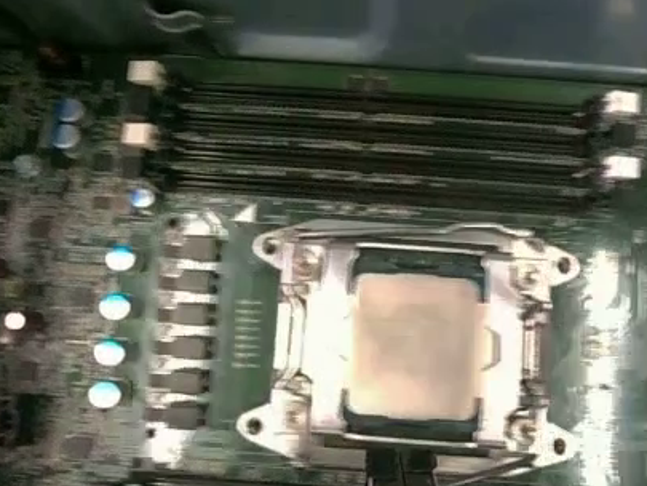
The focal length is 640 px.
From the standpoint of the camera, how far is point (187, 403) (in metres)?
0.20

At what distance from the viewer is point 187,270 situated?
200mm

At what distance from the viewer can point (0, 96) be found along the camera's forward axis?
0.22 meters

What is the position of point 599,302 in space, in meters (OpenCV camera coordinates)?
(0.088, 0.019, 0.197)

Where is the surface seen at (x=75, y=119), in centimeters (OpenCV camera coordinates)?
(-7.9, -4.0, 20.7)

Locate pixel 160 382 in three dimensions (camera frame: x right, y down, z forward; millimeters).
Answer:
(-50, 43, 199)

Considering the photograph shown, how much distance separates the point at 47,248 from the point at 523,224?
0.15 metres

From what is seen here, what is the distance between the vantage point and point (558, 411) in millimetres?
193

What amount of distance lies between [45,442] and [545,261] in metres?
0.17

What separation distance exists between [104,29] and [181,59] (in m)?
0.03

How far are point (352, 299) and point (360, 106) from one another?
64 millimetres

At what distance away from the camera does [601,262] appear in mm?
199

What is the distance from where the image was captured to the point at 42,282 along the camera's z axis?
20.6 cm

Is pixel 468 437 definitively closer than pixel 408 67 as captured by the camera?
Yes

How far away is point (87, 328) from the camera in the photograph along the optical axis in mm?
204

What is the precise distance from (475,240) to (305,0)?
8.9 cm

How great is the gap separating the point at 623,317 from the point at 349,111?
0.11m

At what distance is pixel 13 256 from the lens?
0.21 metres

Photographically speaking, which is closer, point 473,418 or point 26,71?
point 473,418

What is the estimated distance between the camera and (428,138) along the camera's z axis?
20.5cm

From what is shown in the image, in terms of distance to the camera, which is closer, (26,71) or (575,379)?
(575,379)
